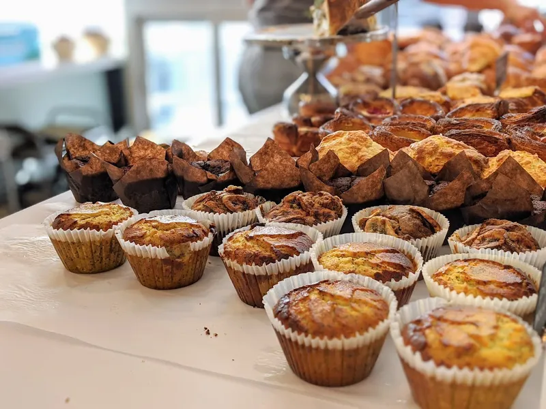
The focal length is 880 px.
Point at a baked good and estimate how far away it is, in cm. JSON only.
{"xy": [484, 279], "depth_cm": 59.6}
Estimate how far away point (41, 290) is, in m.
0.69
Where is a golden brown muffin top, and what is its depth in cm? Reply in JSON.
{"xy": [469, 338], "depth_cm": 51.8}
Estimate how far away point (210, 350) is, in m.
0.60
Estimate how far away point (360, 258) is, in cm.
64.1
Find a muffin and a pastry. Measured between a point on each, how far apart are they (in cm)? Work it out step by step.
Muffin: pixel (330, 324), depth ≈ 55.2 cm
Pastry: pixel (266, 257), depth ≈ 65.0 cm
Gap across the image ≈ 5.5 cm
Depth gap = 65.0 - 55.2 = 9.8 cm
Straight-line distance = √(gap across the image² + depth gap²) = √(5.5² + 9.8²) = 11.2 cm
